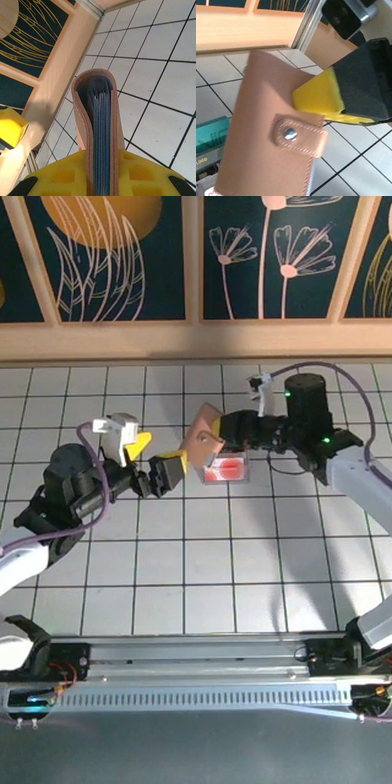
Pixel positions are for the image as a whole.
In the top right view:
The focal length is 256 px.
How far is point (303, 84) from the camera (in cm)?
19.1
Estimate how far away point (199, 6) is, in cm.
56.9
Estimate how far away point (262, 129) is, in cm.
17.9
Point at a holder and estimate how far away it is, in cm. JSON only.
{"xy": [267, 160], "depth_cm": 17.5}
